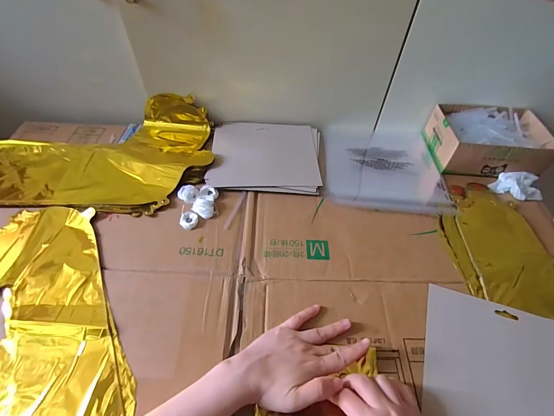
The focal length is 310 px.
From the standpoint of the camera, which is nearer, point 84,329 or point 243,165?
point 84,329

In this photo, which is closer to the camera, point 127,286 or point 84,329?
point 84,329

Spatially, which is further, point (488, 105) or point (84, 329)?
point (488, 105)

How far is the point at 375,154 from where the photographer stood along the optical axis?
59.5 cm

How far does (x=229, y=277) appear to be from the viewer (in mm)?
427

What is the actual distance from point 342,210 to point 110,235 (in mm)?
362

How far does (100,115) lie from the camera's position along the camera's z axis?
1.176m

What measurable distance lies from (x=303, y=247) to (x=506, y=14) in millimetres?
495

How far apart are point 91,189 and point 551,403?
69.4 centimetres

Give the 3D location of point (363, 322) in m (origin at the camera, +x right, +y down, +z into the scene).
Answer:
(0.113, 0.148, 0.397)

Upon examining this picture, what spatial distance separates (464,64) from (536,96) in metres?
0.173

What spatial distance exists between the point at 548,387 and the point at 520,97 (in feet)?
1.667

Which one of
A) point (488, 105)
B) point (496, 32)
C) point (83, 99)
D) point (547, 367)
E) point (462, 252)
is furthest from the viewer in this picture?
point (83, 99)

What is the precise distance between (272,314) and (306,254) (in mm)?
102

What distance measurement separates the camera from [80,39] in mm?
1090

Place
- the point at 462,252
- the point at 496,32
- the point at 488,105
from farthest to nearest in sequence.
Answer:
1. the point at 488,105
2. the point at 496,32
3. the point at 462,252

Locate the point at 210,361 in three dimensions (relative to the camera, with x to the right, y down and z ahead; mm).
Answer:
(-77, 180, 362)

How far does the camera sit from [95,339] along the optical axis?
1.212ft

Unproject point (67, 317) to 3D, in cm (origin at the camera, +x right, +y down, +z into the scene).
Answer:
(-26.2, 13.7, 38.6)

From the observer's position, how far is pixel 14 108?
908mm

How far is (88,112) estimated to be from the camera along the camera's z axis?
44.54 inches

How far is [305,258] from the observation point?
451 millimetres

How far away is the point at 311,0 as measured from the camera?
0.542 m
